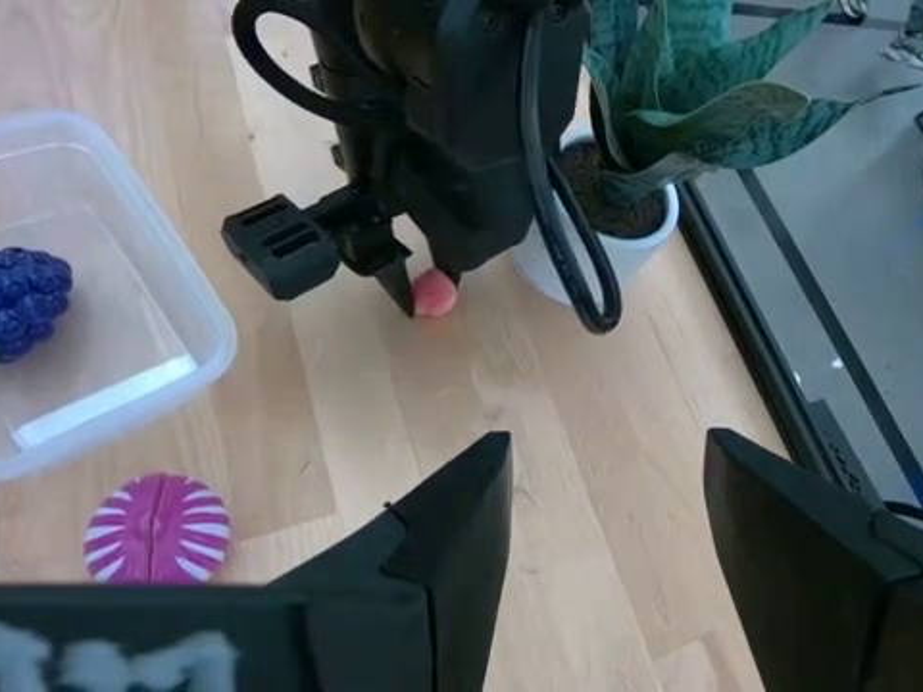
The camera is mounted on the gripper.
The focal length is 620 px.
Which way, right or left, is the wrong direction to pan the camera to centre the white pot at (631,252)?
[A] left
[B] right
=> [A]
Where, right or left, would the white pot at (631,252) be in a left-right mirrored copy of the picture?
[A] left
[B] right
=> [A]
